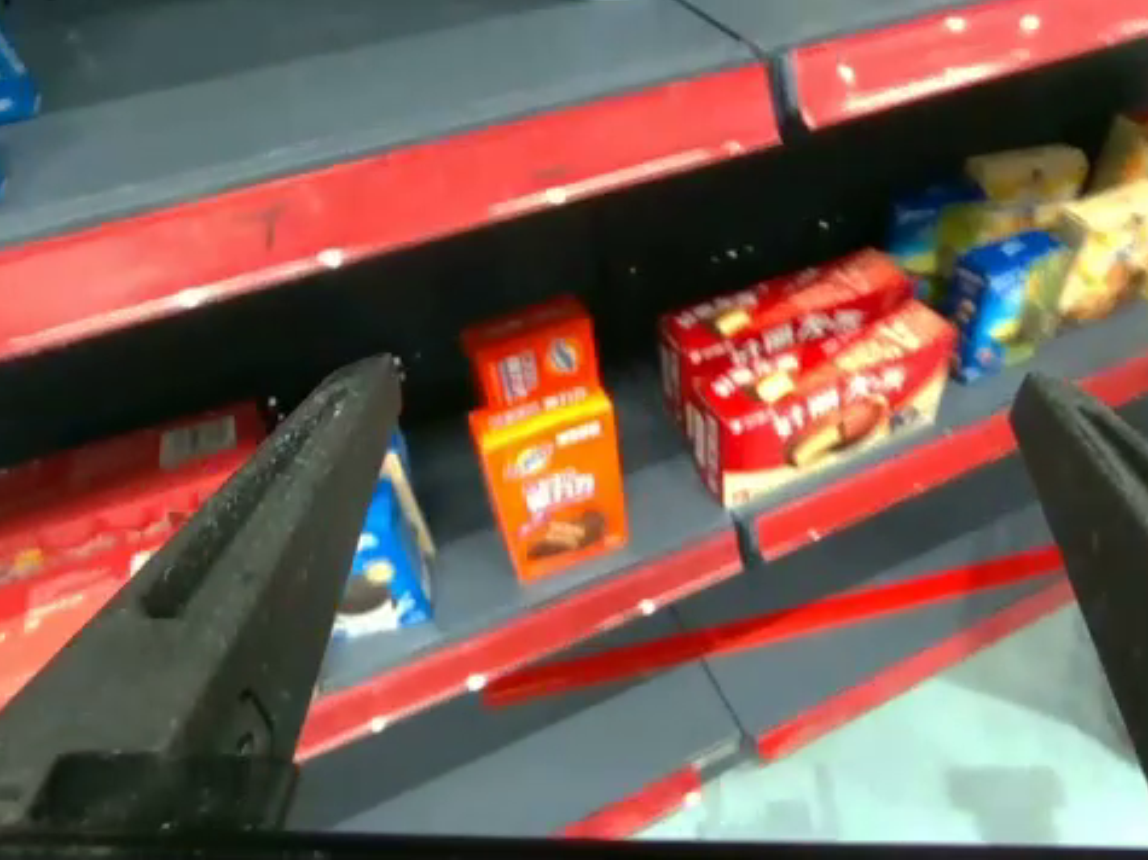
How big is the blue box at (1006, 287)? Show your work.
True size ≈ 13.9 cm
Edges: (992, 373), (1015, 235)
Apparent size = √((1015 - 992)² + (373 - 235)²) = 140 px
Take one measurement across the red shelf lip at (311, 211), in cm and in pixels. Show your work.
True size ≈ 4.1 cm
Edges: (302, 176), (327, 267)
Apparent size = √((327 - 302)² + (267 - 176)²) = 94 px
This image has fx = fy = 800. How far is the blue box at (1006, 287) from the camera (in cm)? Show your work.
Distance = focal length × true size / apparent size = 800 × 13.9 / 140 = 79.4 cm
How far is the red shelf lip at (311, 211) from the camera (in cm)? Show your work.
Distance = focal length × true size / apparent size = 800 × 4.1 / 94 = 34.9 cm
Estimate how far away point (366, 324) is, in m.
0.760
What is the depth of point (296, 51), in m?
0.457
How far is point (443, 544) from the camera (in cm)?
70.9
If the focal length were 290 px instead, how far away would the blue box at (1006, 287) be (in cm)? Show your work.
Distance = focal length × true size / apparent size = 290 × 13.9 / 140 = 28.8 cm
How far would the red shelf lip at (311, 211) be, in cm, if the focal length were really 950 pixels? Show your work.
Distance = focal length × true size / apparent size = 950 × 4.1 / 94 = 41.4 cm
